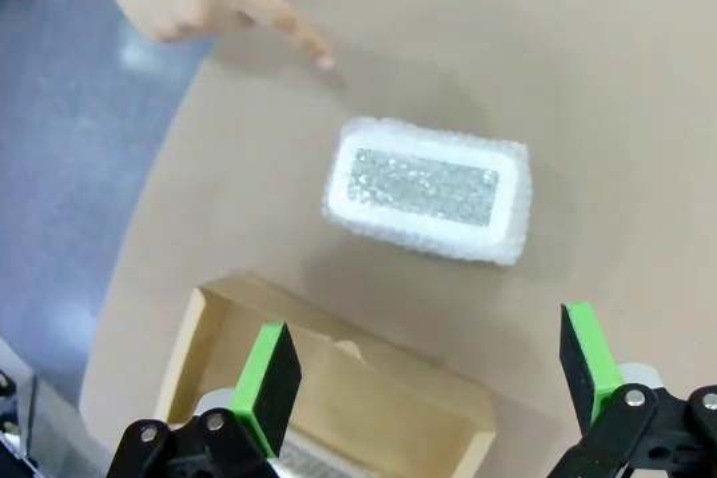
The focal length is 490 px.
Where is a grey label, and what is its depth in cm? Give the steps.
Position in the image: (426, 183)
Edge pixels: (350, 174), (492, 199)
Span in the image = sqrt((492 - 350)^2 + (199 - 174)^2) = 144 px
Real span: about 10.6 cm
Distance = focal length * real span / span in the image = 490 * 10.6 / 144 = 36.1 cm
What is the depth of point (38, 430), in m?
1.381
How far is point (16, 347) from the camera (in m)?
1.405
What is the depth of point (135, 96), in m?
1.417
